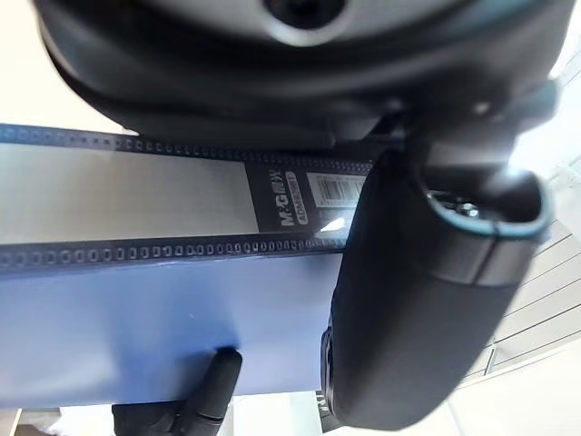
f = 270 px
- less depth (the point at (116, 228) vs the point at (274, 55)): the point at (274, 55)
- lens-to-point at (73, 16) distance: 4 centimeters
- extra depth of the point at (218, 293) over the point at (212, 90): 5 centimeters
